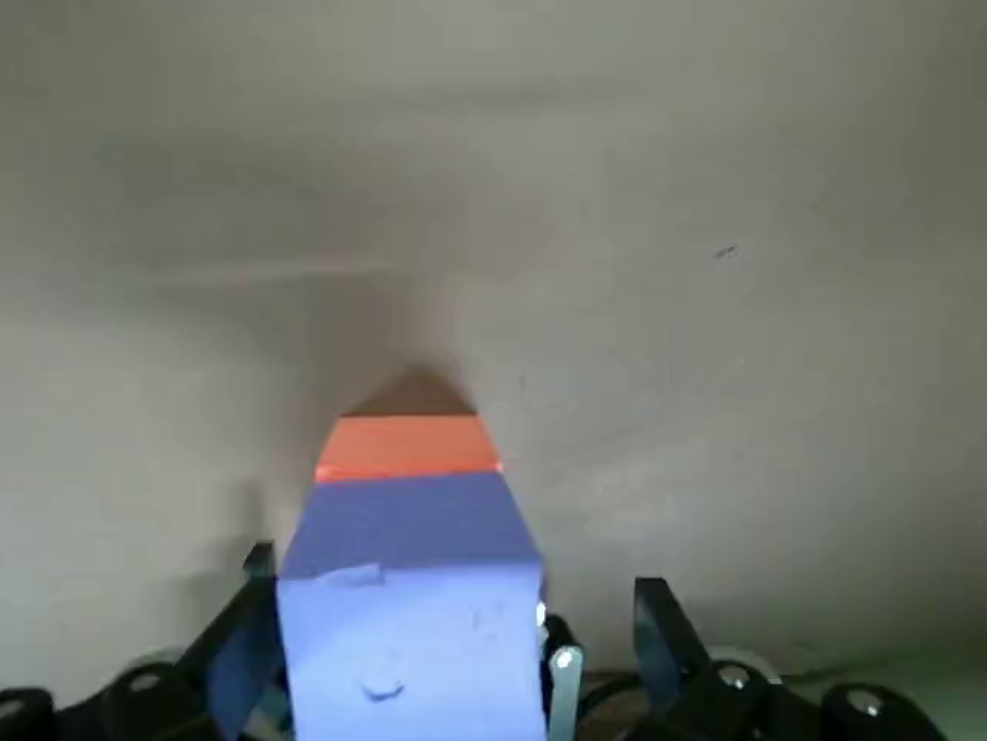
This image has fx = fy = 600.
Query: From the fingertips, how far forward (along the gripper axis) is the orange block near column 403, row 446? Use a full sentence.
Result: Counting only the direction the gripper points, the orange block near column 403, row 446 is ahead of the jaw tips by 5.3 cm.
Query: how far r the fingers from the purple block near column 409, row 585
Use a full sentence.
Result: Right now, the purple block near column 409, row 585 is 3.8 cm from the gripper tips.
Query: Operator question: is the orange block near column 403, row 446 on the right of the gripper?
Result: no
